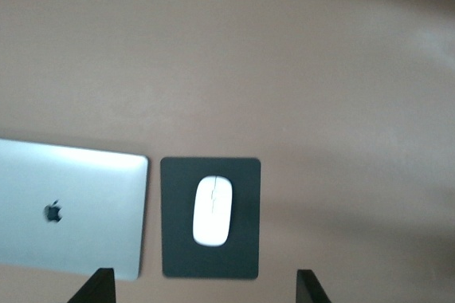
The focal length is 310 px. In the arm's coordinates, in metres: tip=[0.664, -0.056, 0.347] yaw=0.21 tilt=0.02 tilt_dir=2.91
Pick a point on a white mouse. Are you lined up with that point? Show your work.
White mouse: pixel (214, 194)
Where the gripper would land: (221, 190)
Error right in the image ≈ -0.011 m
Error up in the image ≈ -0.007 m
Image right, in the arm's axes = (cos(yaw), sin(yaw)) = (cos(0.21), sin(0.21)) = (0.978, 0.208)
Image up, in the arm's axes = (-sin(yaw), cos(yaw)) = (-0.208, 0.978)
Move = error right · image right + error up · image up = -0.011 · (0.978, 0.208) + (-0.007) · (-0.208, 0.978) = (-0.009, -0.009) m
Target = tip + move = (0.664, -0.056) + (-0.009, -0.009) = (0.655, -0.065) m
Distance to move = √((-0.009)² + (-0.009)²) = 0.013 m
Lined up (within 0.02 m)? 0.013 < 0.02, so yes
